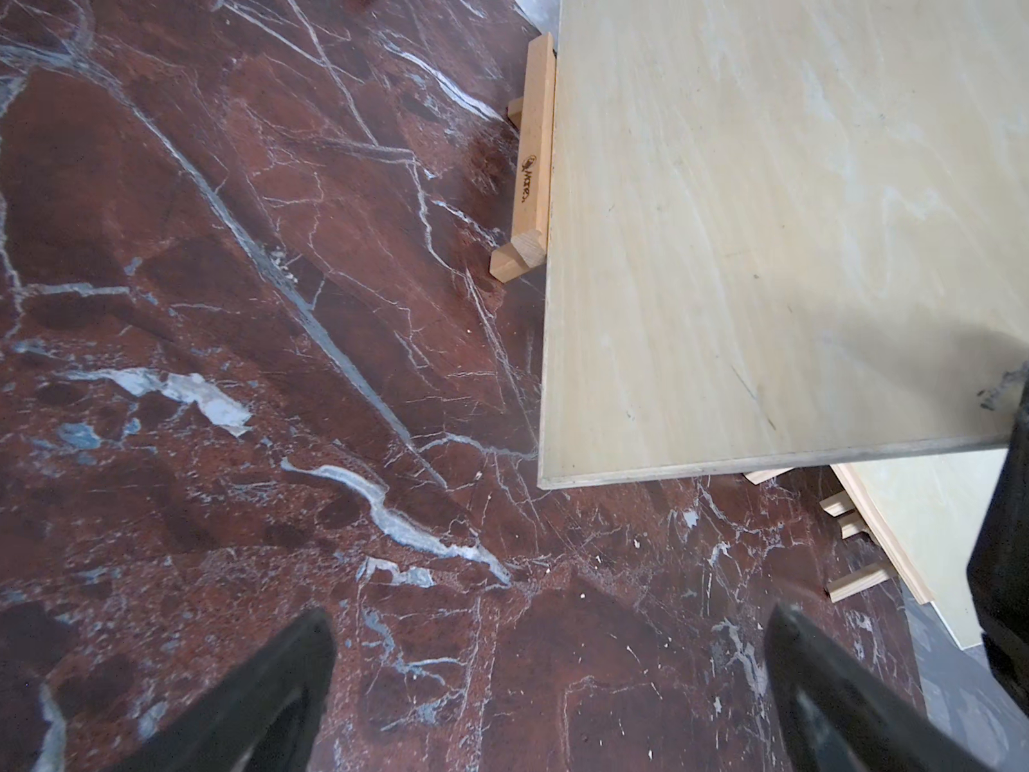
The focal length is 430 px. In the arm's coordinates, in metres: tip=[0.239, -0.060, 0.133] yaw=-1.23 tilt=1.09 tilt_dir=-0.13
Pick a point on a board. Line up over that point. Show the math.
Board: pixel (859, 194)
Where the gripper would land: (345, 616)
Error right in the image ~ 0.122 m
Error up in the image ~ 0.156 m
Image right, in the arm's axes = (cos(yaw), sin(yaw)) = (cos(-1.23), sin(-1.23)) = (0.334, -0.942)
Image up, in the arm's axes = (-sin(yaw), cos(yaw)) = (0.942, 0.334)
Move = error right * image right + error up * image up = 0.122 * (0.334, -0.942) + 0.156 * (0.942, 0.334) = (0.188, -0.063) m
Target = tip + move = (0.239, -0.060) + (0.188, -0.063) = (0.427, -0.123) m
Distance to move = sqrt(0.188**2 + (-0.063)**2) = 0.198 m
Lined up before the move (within 0.02 m)? 0.198 >= 0.02, so no
